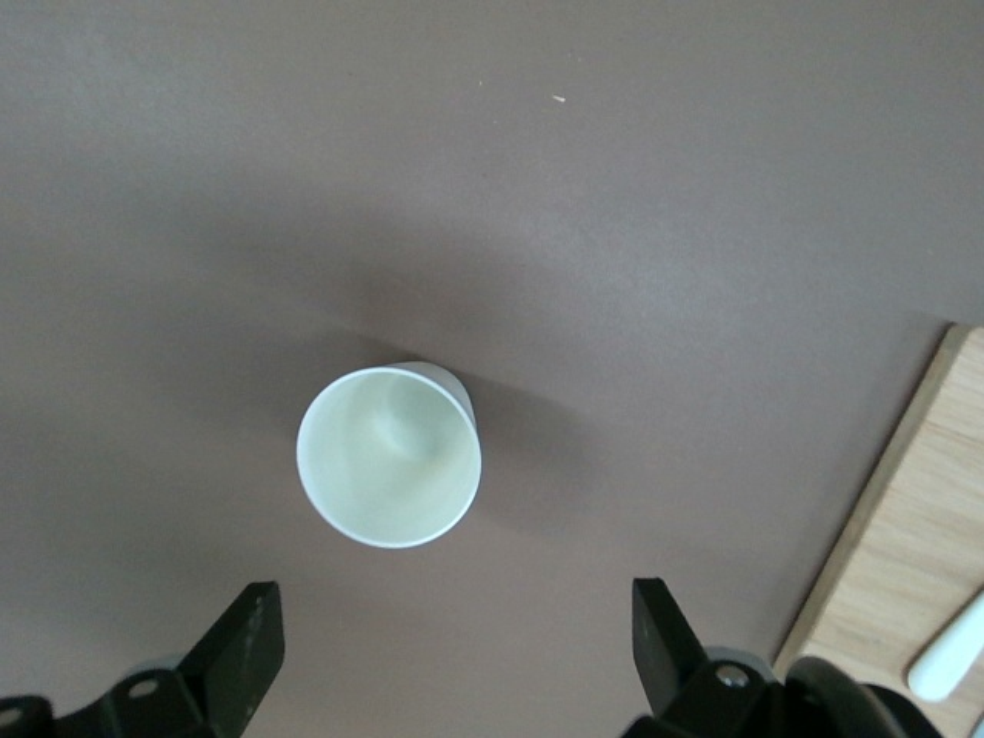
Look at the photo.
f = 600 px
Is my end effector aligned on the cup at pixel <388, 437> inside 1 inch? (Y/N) N.
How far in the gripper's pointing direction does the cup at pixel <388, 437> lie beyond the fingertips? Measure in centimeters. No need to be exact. 16 centimeters.
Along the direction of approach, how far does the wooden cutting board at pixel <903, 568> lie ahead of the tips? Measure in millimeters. 132 millimeters.
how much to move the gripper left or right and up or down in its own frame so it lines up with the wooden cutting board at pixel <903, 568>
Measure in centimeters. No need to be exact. Right by 22 centimeters; down by 6 centimeters.
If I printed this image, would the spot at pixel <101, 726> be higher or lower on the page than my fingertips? Lower.
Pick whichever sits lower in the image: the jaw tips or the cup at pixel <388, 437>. The jaw tips.
